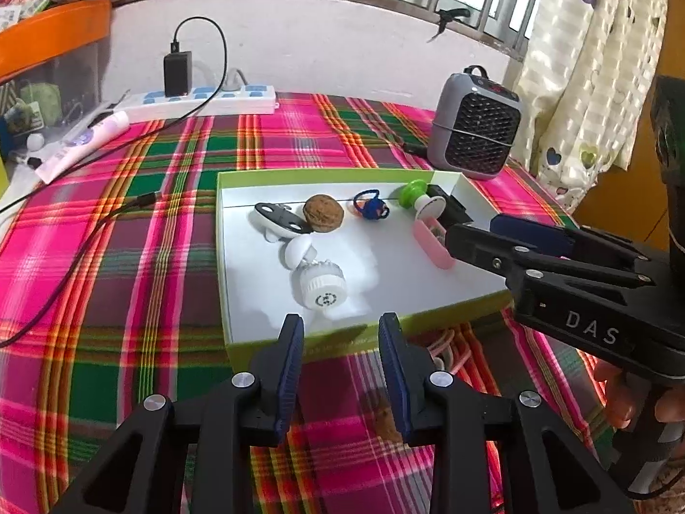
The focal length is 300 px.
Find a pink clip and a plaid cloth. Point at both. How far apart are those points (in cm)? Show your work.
Pink clip: pixel (427, 232), depth ≈ 23.8 cm
Plaid cloth: pixel (134, 327), depth ≈ 14.9 cm
Gap in the image plane ≈ 20.9 cm
Depth gap = 23.8 − 14.9 = 8.9 cm
Total distance = √(gap in the image plane² + depth gap²) = √(20.9² + 8.9²) = 22.7 cm
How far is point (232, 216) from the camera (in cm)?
23.1
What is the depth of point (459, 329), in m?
0.195
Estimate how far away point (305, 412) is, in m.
0.140
